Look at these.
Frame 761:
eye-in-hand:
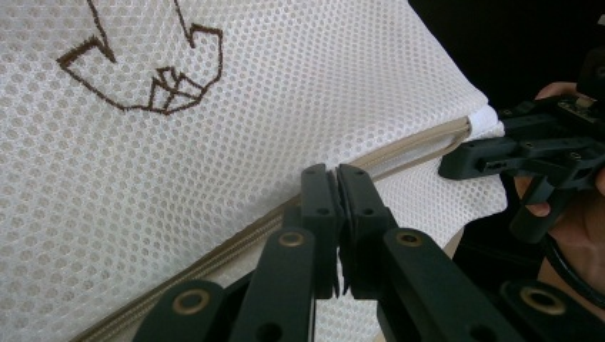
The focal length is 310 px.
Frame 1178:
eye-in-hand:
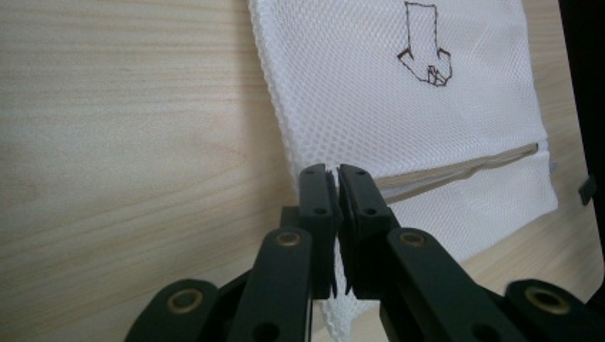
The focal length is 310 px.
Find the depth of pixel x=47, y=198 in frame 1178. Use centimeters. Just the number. 12
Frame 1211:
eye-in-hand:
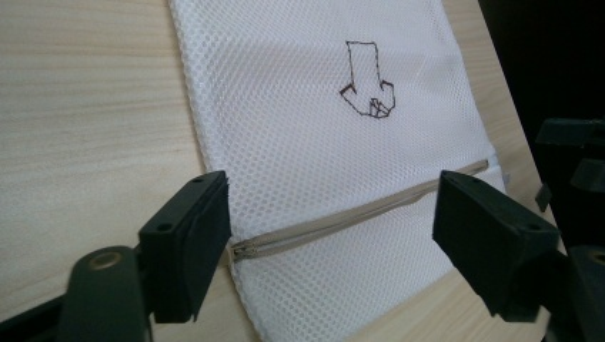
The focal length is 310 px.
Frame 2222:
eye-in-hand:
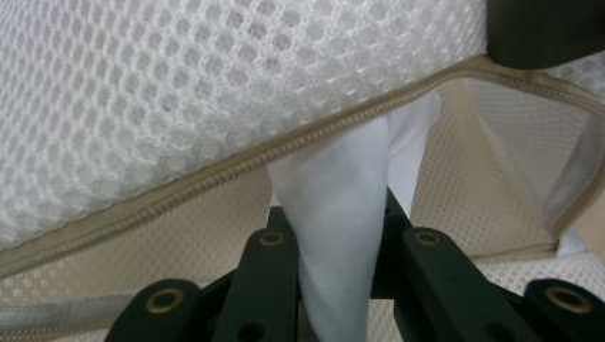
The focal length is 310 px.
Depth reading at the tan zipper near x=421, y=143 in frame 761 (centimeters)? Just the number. 17
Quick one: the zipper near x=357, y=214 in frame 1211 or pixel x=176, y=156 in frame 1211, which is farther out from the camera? zipper near x=357, y=214 in frame 1211
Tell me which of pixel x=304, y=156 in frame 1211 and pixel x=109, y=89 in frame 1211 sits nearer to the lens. pixel x=109, y=89 in frame 1211
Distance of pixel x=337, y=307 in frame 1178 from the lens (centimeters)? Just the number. 16
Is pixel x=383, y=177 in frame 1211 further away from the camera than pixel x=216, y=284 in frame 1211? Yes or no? yes
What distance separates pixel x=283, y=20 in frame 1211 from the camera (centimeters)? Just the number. 20
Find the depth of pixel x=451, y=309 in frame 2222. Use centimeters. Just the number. 5
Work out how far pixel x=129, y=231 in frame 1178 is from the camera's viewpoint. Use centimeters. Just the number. 13
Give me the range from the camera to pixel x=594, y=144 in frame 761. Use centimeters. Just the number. 20
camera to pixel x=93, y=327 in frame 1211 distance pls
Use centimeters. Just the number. 4
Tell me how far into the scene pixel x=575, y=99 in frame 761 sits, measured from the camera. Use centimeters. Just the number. 25
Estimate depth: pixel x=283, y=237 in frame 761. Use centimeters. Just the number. 7
